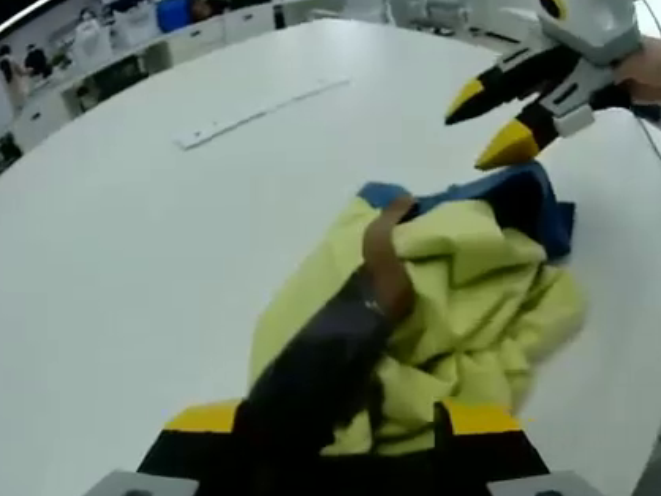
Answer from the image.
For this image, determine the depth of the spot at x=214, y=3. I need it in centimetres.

181.1 cm

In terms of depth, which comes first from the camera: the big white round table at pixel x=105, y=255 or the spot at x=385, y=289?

The spot at x=385, y=289

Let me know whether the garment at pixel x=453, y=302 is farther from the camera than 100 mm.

Yep

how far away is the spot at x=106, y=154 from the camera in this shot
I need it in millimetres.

462 mm

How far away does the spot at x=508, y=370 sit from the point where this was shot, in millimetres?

158 mm

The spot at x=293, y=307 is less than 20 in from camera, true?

Yep

